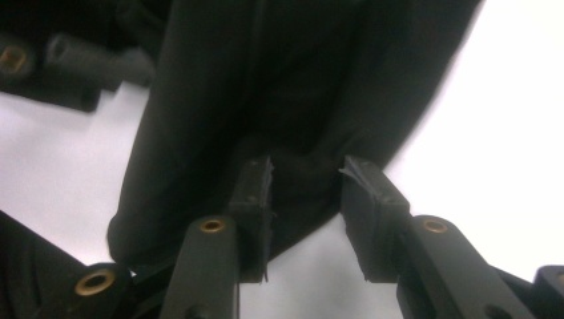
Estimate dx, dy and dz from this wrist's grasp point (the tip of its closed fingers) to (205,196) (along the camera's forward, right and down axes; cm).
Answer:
(0.5, -4.0, 0.8)

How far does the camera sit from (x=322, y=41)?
0.329ft

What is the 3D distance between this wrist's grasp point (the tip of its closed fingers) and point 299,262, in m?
0.036

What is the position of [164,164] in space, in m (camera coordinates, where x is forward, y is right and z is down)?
(0.100, -0.041, 0.002)

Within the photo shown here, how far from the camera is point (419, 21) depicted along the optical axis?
98 millimetres

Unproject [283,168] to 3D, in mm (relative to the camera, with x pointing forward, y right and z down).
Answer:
(103, 1, 3)

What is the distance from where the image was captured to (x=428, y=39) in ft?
0.321

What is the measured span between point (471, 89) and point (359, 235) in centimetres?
9.7

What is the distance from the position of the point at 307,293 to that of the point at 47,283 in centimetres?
17.5

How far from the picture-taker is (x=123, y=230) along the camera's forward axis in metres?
0.108

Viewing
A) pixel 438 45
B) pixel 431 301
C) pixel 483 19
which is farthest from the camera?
pixel 483 19

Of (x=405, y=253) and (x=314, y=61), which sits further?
(x=314, y=61)

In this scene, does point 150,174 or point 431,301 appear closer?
point 431,301

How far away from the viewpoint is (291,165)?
10.4 cm

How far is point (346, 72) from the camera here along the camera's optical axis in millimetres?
105

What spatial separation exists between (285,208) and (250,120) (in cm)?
3.5

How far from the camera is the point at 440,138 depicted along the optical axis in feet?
0.422

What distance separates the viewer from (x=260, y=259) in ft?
0.236

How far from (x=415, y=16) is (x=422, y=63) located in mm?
17

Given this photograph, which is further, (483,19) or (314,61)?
(483,19)

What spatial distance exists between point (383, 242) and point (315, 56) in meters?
0.066

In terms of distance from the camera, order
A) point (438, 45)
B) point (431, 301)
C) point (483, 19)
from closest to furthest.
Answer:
point (431, 301) → point (438, 45) → point (483, 19)

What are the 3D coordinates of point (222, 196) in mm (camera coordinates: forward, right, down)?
(121, -25, 15)

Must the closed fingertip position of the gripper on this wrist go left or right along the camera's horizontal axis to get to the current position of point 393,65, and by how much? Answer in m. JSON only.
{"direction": "right", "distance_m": 0.030}

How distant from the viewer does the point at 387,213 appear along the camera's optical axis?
6.8 cm

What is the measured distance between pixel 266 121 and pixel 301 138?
0.014m

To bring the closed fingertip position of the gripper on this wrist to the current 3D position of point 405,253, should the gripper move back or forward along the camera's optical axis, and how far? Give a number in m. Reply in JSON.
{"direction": "back", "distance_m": 0.049}
